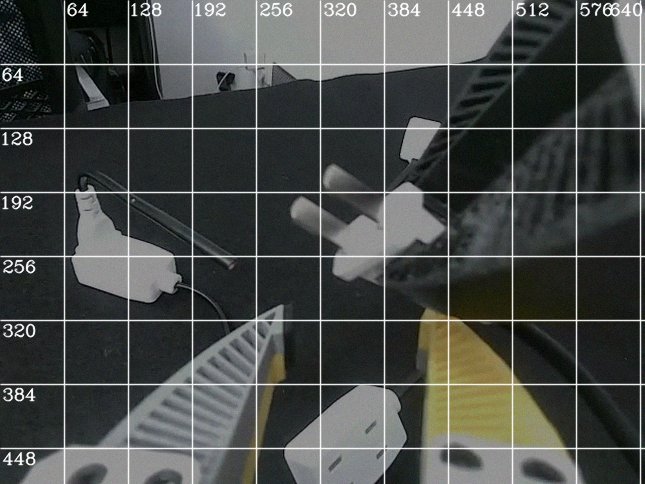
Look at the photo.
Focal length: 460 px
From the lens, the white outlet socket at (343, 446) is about 17.9cm away.
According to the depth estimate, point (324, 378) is 22.8cm from the camera.
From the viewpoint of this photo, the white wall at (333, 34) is 100.2cm away.
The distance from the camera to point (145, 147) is 37.0cm.
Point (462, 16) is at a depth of 75.5cm.
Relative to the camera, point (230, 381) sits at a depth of 9.7cm.
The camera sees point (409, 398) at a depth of 22.4cm.
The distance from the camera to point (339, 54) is 100.7cm.
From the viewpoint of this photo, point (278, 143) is 39.5cm away.
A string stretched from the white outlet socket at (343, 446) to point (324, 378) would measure 5.0cm.
